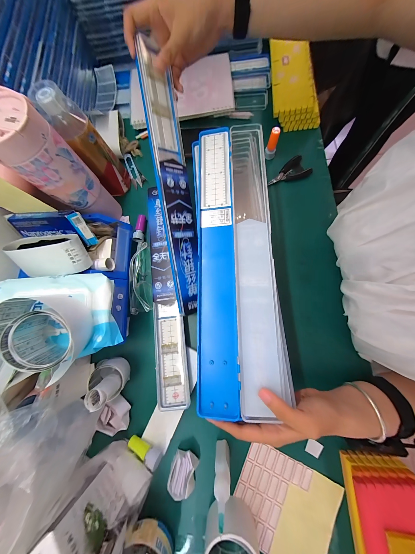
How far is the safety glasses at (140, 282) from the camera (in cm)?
36.2
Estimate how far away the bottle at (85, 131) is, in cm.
33.5
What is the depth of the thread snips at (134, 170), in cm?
43.7
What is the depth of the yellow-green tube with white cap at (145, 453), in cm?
29.0
